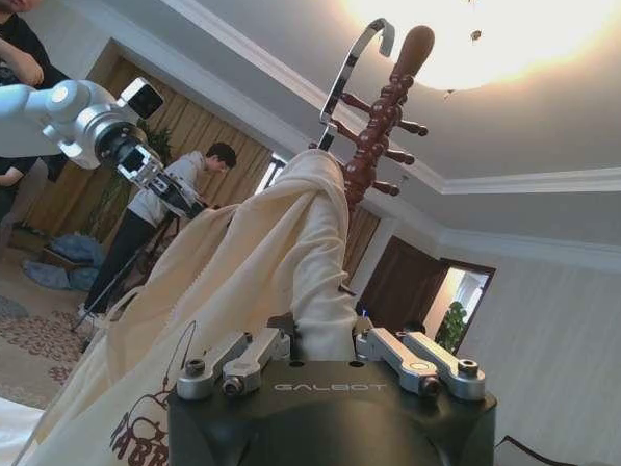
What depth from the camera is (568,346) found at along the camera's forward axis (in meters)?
3.578

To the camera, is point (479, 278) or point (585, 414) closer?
point (585, 414)

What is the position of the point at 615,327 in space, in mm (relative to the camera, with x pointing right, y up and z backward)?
(2462, -762, -3346)

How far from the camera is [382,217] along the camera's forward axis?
5.485m

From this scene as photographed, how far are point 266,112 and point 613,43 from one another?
10.825ft

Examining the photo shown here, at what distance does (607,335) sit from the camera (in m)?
3.359

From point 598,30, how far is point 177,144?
4203mm

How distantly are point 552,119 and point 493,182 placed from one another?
120.5 cm

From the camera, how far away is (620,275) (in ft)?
11.487

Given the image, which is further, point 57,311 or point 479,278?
point 479,278

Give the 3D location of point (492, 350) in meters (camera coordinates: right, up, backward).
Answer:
(1.854, -1.194, -4.193)

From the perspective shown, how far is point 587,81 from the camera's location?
2.208 m

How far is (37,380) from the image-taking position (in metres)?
1.948

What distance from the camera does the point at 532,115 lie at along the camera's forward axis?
2.696 meters

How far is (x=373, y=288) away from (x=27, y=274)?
3.611 metres

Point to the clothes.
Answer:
(272,250)

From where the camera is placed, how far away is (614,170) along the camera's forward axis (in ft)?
9.276

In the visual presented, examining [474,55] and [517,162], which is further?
[517,162]
